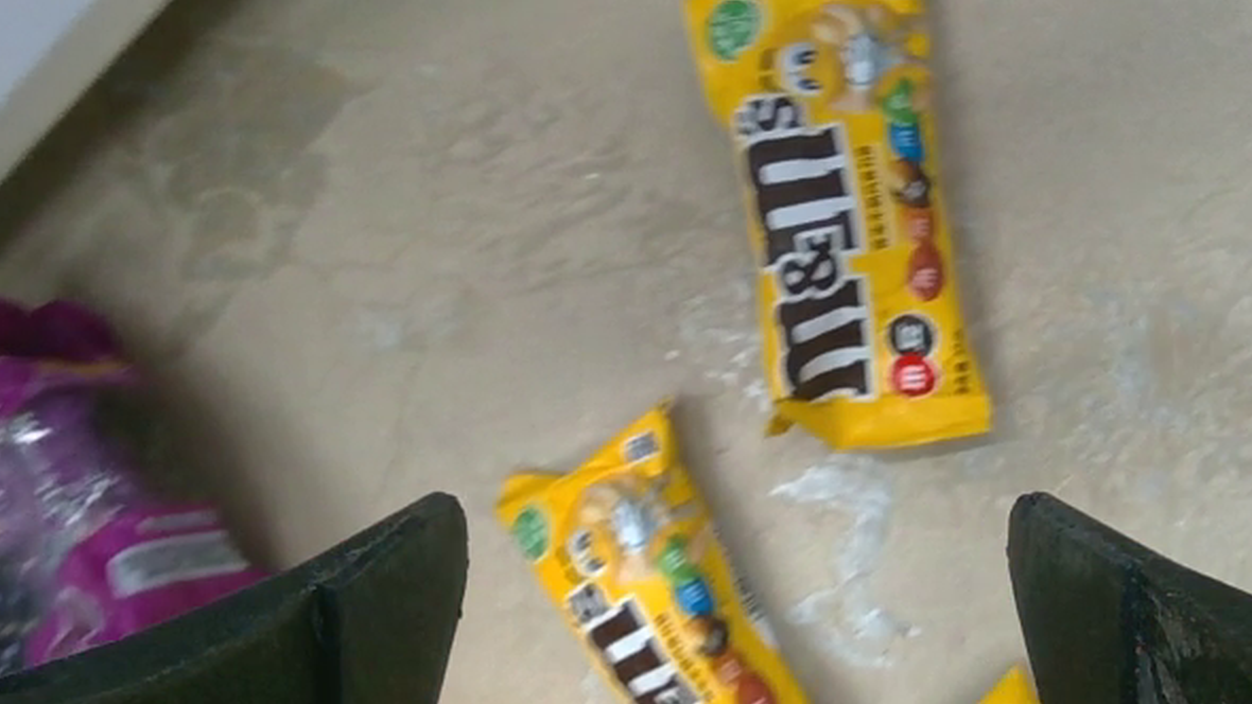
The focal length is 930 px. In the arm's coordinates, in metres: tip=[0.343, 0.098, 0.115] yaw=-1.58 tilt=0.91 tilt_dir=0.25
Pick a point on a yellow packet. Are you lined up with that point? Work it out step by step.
Yellow packet: at (807, 37)
Spot straight below the gripper: (867, 464)
Gap right in the image ≈ -0.010 m
Gap up in the image ≈ 0.108 m
Image right, in the arm's axes = (cos(yaw), sin(yaw)) = (cos(-1.58), sin(-1.58)) = (-0.009, -1.000)
Image up, in the arm's axes = (-sin(yaw), cos(yaw)) = (1.000, -0.009)
Move = gap right × image right + gap up × image up = -0.010 × (-0.009, -1.000) + 0.108 × (1.000, -0.009) = (0.108, 0.009) m
New position = tip + move = (0.343, 0.098) + (0.108, 0.009) = (0.451, 0.107) m
Length of the move = √(0.108² + 0.009²) = 0.108 m
Lined up (within 0.02 m)? 0.108 ≥ 0.02, so no
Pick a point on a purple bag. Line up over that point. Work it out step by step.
Purple bag: at (20, 550)
Spot straight below the gripper: (867, 464)
Gap right in the image ≈ -0.248 m
Gap up in the image ≈ -0.027 m
Image right, in the arm's axes = (cos(yaw), sin(yaw)) = (cos(-1.58), sin(-1.58)) = (-0.009, -1.000)
Image up, in the arm's axes = (-sin(yaw), cos(yaw)) = (1.000, -0.009)
Move = gap right × image right + gap up × image up = -0.248 × (-0.009, -1.000) + (-0.027) × (1.000, -0.009) = (-0.025, 0.248) m
New position = tip + move = (0.343, 0.098) + (-0.025, 0.248) = (0.318, 0.346) m
Length of the move = √((-0.025)² + 0.248²) = 0.249 m
Lined up to begin with (within 0.02 m)? 0.249 ≥ 0.02, so no
